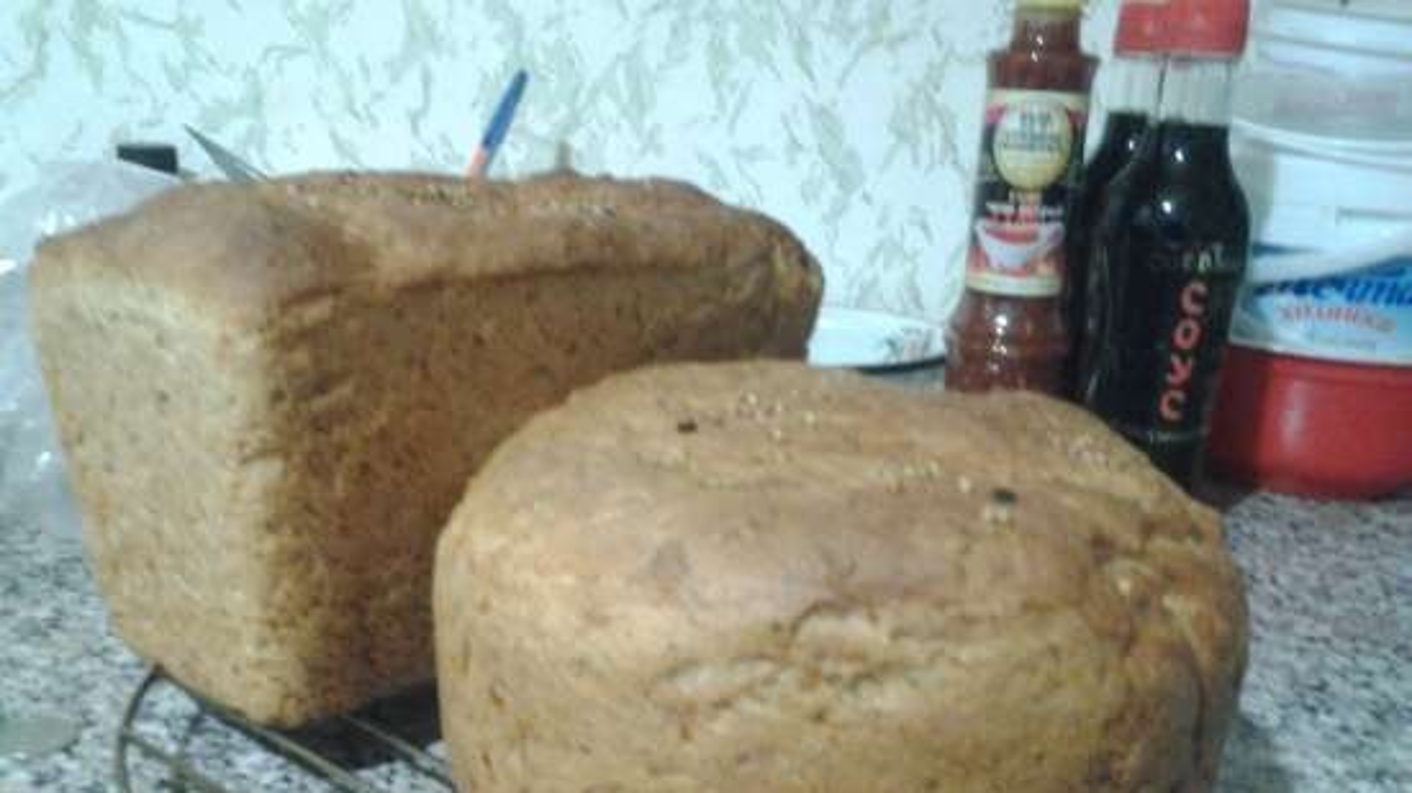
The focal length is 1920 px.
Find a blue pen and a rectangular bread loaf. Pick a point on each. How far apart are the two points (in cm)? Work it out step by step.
Blue pen: pixel (499, 127), depth ≈ 81.2 cm
Rectangular bread loaf: pixel (355, 391), depth ≈ 53.2 cm
Offset across the image ≈ 11.3 cm
Depth offset = 81.2 - 53.2 = 28.0 cm
Straight-line distance = √(offset across the image² + depth offset²) = √(11.3² + 28.0²) = 30.2 cm
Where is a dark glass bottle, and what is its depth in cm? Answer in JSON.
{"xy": [1169, 273], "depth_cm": 70.2}
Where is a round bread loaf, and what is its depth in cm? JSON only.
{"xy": [827, 596], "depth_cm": 46.3}
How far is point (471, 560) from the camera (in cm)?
49.5
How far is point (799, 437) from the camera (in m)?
0.51
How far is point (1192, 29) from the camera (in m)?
0.67
